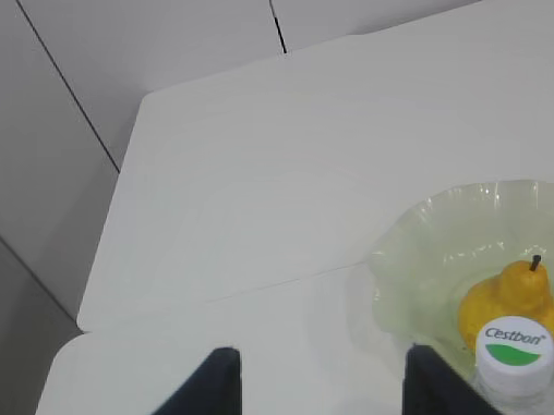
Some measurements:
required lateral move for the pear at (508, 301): right
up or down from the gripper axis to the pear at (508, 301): down
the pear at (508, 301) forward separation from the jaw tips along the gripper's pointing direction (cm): 24.0
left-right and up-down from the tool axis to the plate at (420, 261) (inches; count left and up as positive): (-3.7, -4.6)
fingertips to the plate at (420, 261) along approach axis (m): 0.350
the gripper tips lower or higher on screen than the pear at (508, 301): lower
